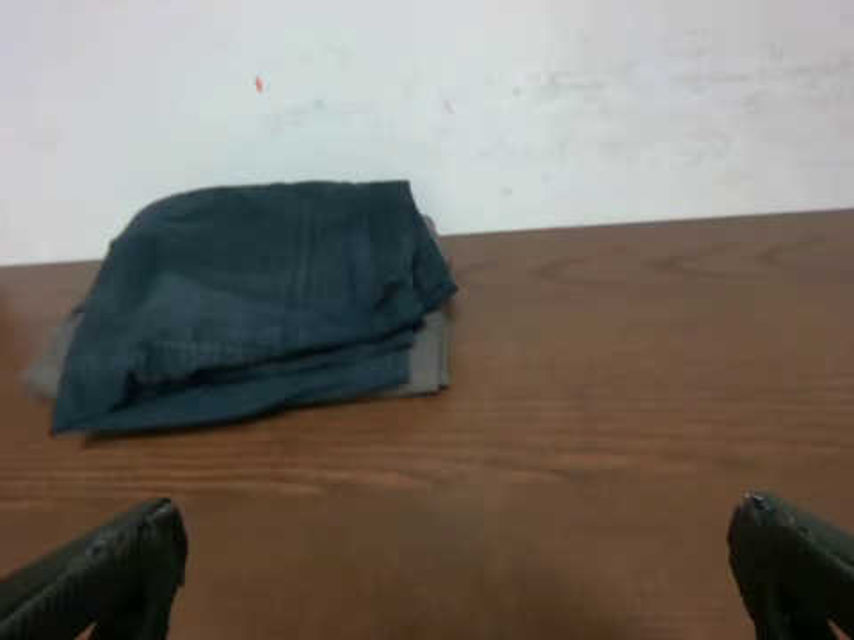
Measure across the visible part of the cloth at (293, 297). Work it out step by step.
Real size ≈ 25.8 cm
Edges: (82, 318), (450, 282)
Size in pixels = √((450 − 82)² + (318 − 282)²) = 370 px
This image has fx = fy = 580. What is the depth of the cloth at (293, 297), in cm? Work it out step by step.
Depth = focal length × real size ÷ size in pixels = 580 × 25.8 ÷ 370 = 40.4 cm
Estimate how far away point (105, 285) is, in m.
0.418
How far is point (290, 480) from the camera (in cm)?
33.4
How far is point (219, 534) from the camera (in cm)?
30.5
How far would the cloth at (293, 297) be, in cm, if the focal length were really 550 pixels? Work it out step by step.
Depth = focal length × real size ÷ size in pixels = 550 × 25.8 ÷ 370 = 38.4 cm
